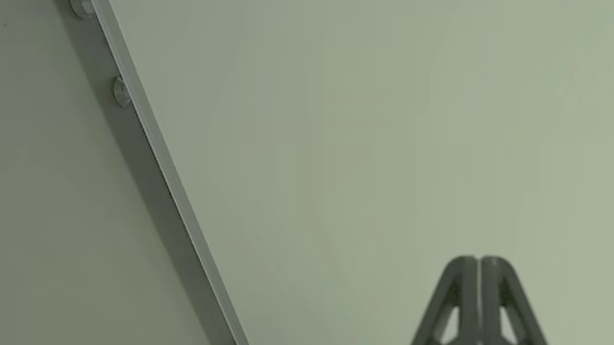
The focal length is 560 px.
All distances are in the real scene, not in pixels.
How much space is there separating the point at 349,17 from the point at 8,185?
1.235 feet

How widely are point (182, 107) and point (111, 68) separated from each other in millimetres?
139

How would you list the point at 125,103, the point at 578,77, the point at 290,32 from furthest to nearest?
1. the point at 125,103
2. the point at 290,32
3. the point at 578,77

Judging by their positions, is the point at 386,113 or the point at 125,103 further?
the point at 125,103

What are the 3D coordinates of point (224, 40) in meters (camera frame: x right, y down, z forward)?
(-0.080, -0.137, 0.638)

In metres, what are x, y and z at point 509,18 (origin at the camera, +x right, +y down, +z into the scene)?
(0.193, -0.152, 0.520)

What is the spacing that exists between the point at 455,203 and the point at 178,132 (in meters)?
0.334

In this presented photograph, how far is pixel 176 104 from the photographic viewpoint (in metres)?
0.695

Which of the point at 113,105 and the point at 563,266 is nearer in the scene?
the point at 563,266

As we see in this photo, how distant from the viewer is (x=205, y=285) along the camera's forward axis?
0.913 meters

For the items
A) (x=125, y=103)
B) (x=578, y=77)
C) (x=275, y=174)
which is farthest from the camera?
(x=125, y=103)

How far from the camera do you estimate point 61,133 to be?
0.696m

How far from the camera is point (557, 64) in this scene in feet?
1.705

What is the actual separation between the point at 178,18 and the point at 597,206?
49.4 centimetres

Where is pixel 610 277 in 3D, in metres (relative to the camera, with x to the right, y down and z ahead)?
(0.365, 0.125, 0.599)

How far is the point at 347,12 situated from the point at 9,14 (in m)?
0.337

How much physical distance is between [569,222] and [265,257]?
0.396 meters

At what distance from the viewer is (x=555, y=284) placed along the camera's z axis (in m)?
0.632

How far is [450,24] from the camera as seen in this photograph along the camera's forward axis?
1.786 ft

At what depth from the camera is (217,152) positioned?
707mm

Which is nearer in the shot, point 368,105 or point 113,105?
point 368,105

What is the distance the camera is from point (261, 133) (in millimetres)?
675

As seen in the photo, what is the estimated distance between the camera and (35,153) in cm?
66.3
